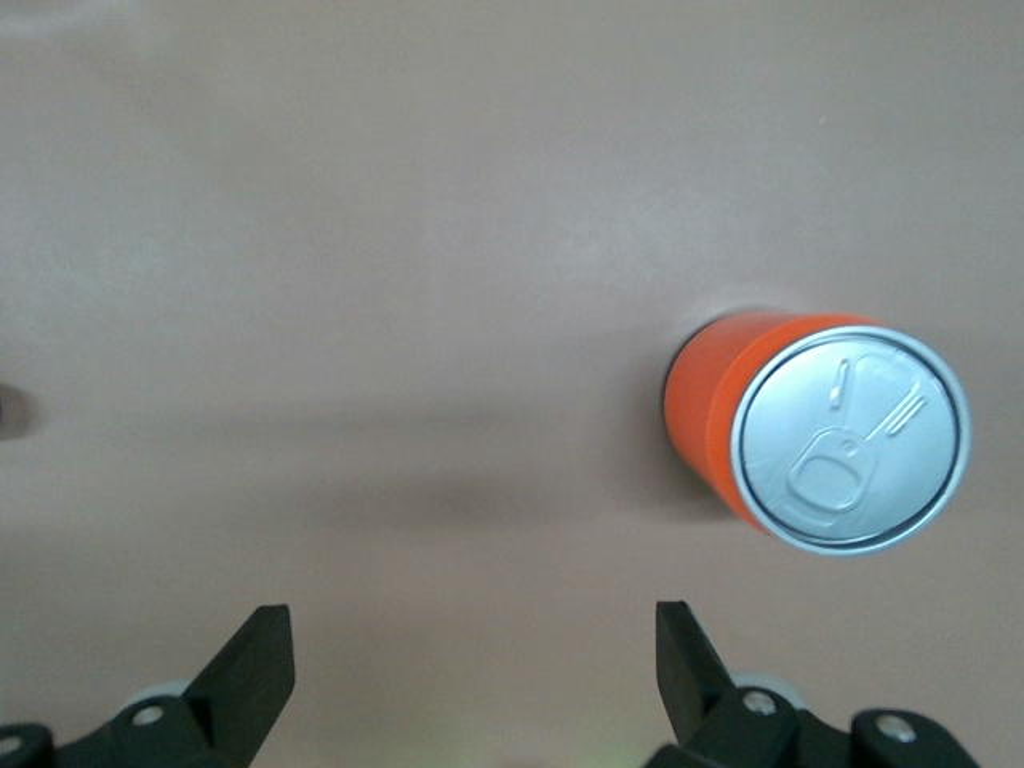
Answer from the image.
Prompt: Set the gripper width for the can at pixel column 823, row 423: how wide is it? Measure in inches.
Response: 6.5 in

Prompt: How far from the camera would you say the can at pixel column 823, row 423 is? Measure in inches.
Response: 17.2 in

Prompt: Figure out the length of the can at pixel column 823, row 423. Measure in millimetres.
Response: 254 mm

